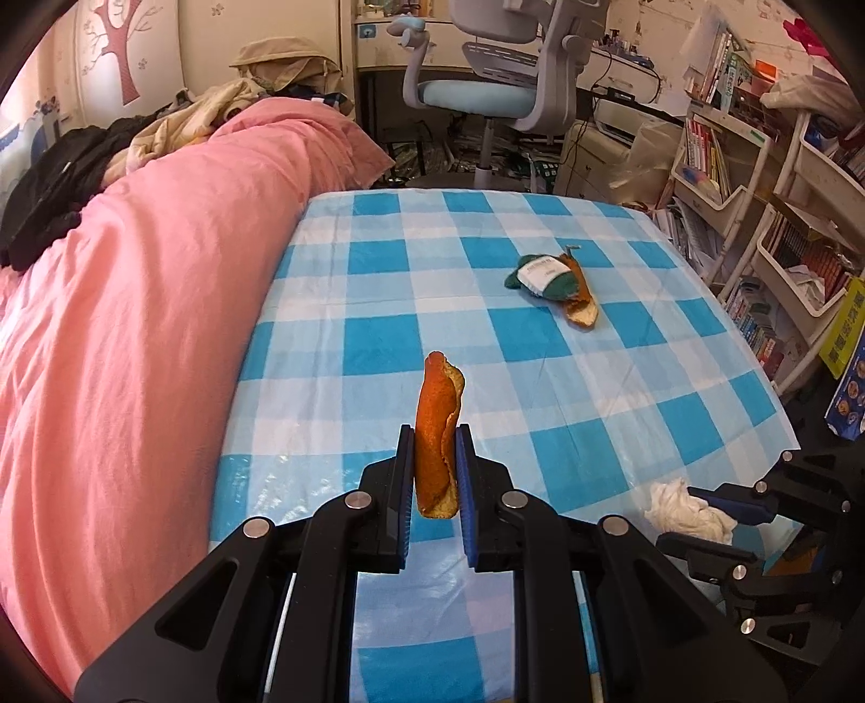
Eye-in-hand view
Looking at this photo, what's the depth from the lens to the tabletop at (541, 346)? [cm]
Approx. 24.3 cm
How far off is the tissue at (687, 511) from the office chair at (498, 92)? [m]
Approx. 0.754 m
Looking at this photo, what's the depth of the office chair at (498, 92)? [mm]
Approx. 534 mm
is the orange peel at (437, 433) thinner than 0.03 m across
Yep
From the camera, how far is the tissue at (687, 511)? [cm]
Approx. 10.8 cm
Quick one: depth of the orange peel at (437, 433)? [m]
Approx. 0.117 m
